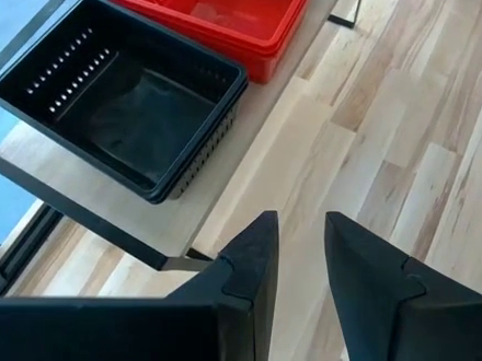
(1) How much farther forward along the tool axis is the red basket at (232, 6) than the fingertips? No need to be exact. Write numbers in words.
Solution: twenty-eight centimetres
(2) How much farther forward along the tool axis is the black basket at (117, 86) than the fingertips? No need to be exact. Write numbers in words.
Solution: twenty-two centimetres
(3) Operator question: how far should I jog the arm left/right and up/down to center on the red basket at (232, 6)? No need to be exact. Write numbers in words.
Solution: left: five centimetres; up: nine centimetres
(4) Does reaching the black basket at (117, 86) mean moving the hand left or right?
Solution: left
